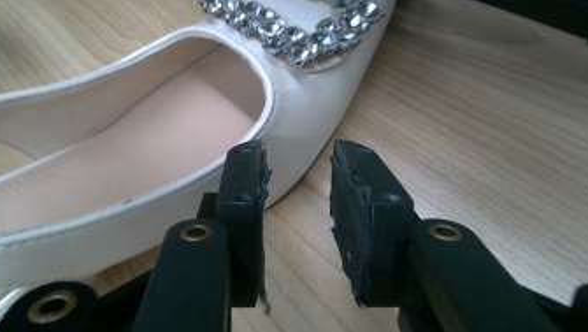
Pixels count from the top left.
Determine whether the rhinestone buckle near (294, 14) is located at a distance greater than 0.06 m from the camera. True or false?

true

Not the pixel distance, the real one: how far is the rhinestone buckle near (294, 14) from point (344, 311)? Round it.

0.09 m

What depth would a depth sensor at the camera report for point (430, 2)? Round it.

0.16 m

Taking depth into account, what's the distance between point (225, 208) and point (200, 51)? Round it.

0.09 m

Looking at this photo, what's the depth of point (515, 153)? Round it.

0.13 m

